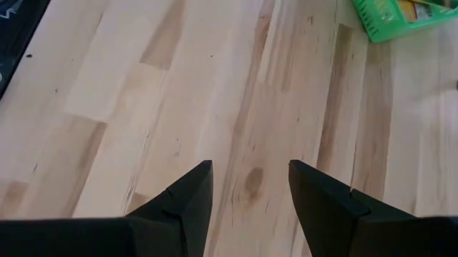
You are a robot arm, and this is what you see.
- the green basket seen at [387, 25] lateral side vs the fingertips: right
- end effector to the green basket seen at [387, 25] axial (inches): 7.8
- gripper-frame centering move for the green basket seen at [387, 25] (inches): right by 6.7; up by 2.9
